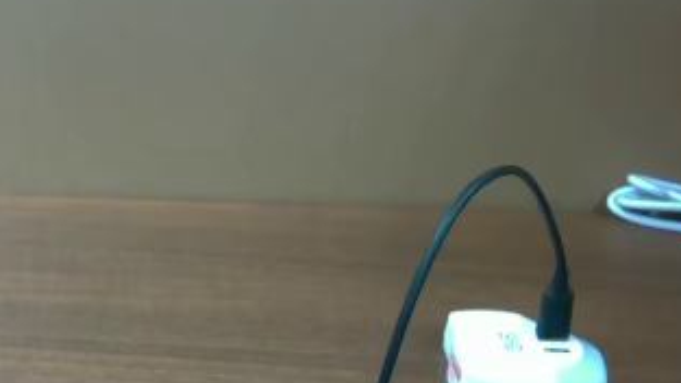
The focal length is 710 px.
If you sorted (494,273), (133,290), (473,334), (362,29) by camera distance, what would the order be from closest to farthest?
(473,334) < (133,290) < (494,273) < (362,29)

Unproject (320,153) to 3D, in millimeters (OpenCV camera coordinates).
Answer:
(-20, -33, 629)

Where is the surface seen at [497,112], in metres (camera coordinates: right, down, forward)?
(0.129, -0.067, 0.633)

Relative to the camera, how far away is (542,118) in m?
0.64

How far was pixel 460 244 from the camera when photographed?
59.2 centimetres

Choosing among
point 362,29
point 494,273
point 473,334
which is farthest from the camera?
point 362,29

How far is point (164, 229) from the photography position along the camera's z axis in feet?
1.87

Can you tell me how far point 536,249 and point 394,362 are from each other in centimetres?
21.2

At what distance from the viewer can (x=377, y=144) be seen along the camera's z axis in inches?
24.91

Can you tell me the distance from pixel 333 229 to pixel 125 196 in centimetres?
19.3

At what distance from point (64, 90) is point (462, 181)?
35.8 cm

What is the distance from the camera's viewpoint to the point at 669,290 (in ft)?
1.81

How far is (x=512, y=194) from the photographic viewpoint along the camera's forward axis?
66.6 cm

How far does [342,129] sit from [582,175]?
0.22 meters

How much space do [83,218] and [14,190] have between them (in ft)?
0.30

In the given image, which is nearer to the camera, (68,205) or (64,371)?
(64,371)

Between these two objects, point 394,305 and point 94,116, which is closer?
point 394,305

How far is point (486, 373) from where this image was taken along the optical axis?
349 millimetres

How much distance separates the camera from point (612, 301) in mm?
529

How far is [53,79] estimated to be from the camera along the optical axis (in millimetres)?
574

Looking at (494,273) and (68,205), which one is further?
(68,205)

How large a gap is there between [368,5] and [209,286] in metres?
0.26

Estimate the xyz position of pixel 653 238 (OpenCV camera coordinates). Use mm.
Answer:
(254, 40, 633)
